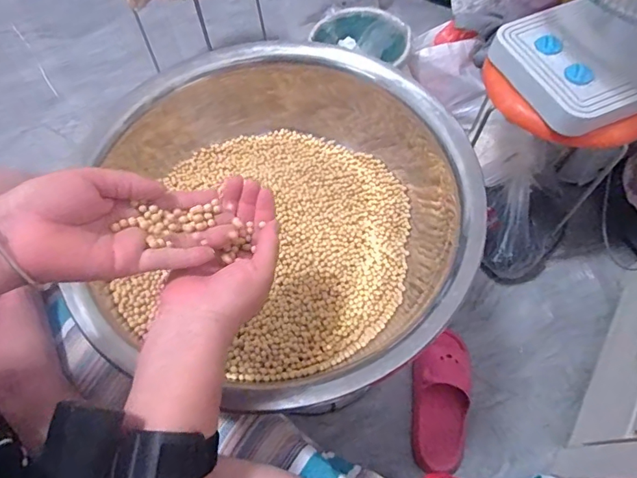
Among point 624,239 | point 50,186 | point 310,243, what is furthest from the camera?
point 624,239

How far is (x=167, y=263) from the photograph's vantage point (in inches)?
12.36

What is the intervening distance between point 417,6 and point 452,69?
22.75 inches

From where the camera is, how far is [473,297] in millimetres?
1027

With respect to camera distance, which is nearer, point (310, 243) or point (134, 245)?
point (134, 245)

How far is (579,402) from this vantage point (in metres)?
0.913

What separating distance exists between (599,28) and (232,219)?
2.472ft

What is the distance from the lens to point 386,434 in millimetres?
865

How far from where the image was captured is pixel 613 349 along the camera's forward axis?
93.2cm

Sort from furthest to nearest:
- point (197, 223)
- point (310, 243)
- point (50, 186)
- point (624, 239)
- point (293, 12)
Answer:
point (293, 12), point (624, 239), point (310, 243), point (197, 223), point (50, 186)

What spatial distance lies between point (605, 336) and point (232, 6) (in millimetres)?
1507

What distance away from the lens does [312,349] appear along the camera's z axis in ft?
1.604

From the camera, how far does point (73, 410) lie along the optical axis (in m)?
0.241

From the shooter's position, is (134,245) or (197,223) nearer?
(134,245)

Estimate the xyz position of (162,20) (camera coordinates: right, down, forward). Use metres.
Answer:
(-0.550, -0.769, 1.527)

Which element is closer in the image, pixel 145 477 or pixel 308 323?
pixel 145 477

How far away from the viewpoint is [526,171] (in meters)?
0.967

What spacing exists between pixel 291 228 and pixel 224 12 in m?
1.310

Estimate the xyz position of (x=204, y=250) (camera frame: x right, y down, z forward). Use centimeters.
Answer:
(-8.6, 0.9, 32.8)

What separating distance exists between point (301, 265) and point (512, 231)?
58.0cm

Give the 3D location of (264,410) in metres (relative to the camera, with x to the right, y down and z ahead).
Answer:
(-0.047, 0.149, 0.380)

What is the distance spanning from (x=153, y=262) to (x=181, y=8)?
4.777 ft

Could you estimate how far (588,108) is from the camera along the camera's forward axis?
0.672m
